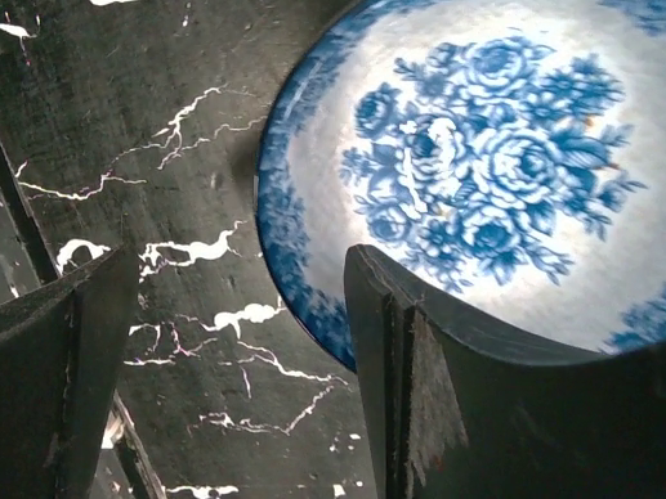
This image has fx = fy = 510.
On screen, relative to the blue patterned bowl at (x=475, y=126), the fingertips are lower.
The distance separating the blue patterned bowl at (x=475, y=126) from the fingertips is 8.1 cm.
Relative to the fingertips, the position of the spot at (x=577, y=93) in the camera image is higher.
